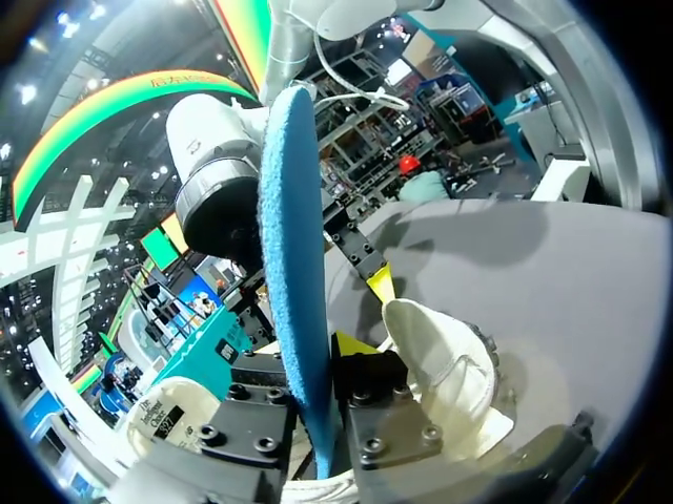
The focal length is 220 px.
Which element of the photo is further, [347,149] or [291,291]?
[347,149]

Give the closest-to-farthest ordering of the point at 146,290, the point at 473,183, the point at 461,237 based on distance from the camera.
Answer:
the point at 461,237, the point at 146,290, the point at 473,183

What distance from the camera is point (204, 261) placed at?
5.93 meters

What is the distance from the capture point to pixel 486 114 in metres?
2.48

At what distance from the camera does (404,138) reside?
2.28 meters

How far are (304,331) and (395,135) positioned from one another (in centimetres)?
270.9

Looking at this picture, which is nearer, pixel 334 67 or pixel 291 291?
pixel 291 291

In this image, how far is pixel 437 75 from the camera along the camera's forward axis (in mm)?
3580

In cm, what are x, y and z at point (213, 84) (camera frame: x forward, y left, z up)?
(323.6, 242.6, 352.8)

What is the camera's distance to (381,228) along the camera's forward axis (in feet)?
2.15

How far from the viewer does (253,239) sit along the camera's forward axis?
161 millimetres

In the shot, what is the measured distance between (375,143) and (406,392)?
2531 mm

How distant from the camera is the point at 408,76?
13.036 ft

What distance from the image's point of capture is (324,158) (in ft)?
7.33

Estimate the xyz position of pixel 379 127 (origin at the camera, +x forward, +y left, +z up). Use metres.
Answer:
(2.213, -0.571, 1.410)

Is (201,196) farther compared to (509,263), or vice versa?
(509,263)

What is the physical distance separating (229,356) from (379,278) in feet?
1.42

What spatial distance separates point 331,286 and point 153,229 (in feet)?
24.84

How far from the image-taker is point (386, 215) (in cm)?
72.9

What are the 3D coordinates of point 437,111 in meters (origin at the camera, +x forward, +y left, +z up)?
(3.656, -2.332, 2.988)

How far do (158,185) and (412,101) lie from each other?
654.7 cm

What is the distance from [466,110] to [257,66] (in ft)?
14.80

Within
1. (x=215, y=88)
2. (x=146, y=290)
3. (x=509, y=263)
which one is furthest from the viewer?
(x=215, y=88)
